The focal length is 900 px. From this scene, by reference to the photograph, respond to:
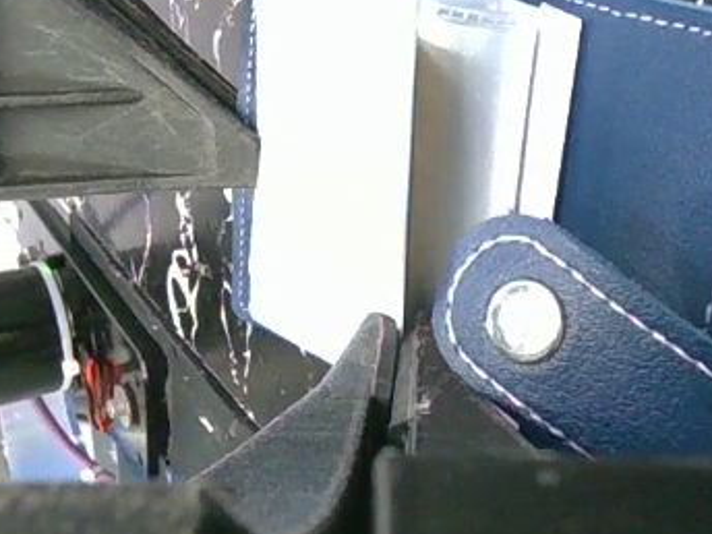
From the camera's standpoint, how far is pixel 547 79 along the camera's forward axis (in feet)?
0.471

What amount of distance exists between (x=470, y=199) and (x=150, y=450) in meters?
0.267

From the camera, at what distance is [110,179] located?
0.226 meters

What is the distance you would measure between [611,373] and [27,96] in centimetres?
16.1

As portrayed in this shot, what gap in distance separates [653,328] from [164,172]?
0.141 m

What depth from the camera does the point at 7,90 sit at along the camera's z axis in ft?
0.728

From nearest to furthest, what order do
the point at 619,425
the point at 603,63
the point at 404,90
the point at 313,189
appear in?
1. the point at 619,425
2. the point at 603,63
3. the point at 404,90
4. the point at 313,189

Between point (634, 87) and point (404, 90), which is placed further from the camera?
point (404, 90)

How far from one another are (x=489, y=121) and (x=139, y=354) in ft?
0.843

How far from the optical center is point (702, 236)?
124 mm

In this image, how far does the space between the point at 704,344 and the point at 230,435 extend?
0.231 meters

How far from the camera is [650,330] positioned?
115 millimetres

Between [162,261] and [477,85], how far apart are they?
21.3cm

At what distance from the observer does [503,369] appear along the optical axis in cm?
12.4

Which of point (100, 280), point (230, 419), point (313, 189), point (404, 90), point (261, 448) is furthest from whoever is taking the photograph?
point (100, 280)

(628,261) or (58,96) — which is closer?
(628,261)

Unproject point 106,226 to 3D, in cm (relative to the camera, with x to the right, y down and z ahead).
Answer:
(-10.7, -1.8, 40.2)

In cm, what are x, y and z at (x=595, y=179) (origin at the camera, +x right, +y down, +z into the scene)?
(3.9, -1.4, 14.1)

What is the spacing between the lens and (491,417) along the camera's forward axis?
9.7 cm

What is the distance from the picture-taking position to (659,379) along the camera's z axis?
0.113m

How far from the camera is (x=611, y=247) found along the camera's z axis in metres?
0.140

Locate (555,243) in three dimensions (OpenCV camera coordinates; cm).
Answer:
(2.8, -0.3, 12.2)

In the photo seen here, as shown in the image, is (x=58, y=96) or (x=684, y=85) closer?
(x=684, y=85)
